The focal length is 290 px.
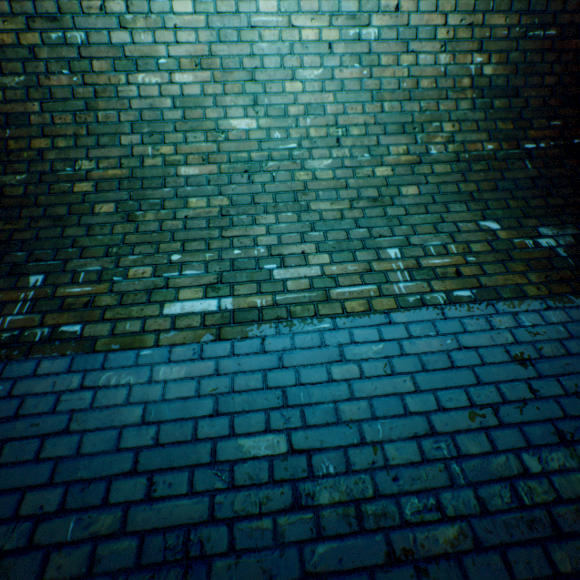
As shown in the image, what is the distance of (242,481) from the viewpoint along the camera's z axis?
1138 mm

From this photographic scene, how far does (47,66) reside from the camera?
211cm

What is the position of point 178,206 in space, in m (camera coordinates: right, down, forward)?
(-0.78, -0.59, 2.04)

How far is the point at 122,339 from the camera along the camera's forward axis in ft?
4.95

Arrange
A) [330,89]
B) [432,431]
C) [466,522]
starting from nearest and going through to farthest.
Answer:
1. [466,522]
2. [432,431]
3. [330,89]

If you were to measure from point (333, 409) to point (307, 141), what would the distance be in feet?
6.33

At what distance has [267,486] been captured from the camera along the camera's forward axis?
113cm

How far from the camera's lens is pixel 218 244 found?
6.22 feet

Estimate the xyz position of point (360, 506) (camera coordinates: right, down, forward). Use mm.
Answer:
(262, 812, 1094)

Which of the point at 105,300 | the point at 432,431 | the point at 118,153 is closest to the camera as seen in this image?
the point at 432,431

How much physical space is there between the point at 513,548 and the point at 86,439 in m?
1.67

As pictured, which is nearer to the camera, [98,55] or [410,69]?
[98,55]

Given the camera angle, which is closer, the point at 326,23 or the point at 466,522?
the point at 466,522

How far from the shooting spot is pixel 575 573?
989 millimetres

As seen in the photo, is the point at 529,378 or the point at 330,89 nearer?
the point at 529,378

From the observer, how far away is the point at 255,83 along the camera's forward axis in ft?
7.37

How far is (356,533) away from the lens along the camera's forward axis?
1.05 m

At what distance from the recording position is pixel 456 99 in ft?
7.83

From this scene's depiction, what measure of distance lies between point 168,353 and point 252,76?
2143mm

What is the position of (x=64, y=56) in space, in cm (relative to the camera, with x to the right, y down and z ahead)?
(-164, -169, 211)

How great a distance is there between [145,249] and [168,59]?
4.91ft

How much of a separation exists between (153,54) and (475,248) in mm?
2701

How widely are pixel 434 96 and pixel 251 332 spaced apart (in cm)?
242
